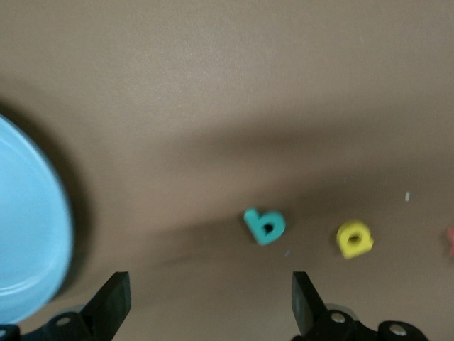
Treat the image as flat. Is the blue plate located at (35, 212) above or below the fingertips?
Above.
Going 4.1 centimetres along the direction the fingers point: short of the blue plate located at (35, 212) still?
Yes.
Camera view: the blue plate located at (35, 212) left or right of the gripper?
left
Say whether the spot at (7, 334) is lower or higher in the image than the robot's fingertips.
Lower.
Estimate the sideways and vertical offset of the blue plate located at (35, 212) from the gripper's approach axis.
14.2 centimetres to the left / 2.7 centimetres up.
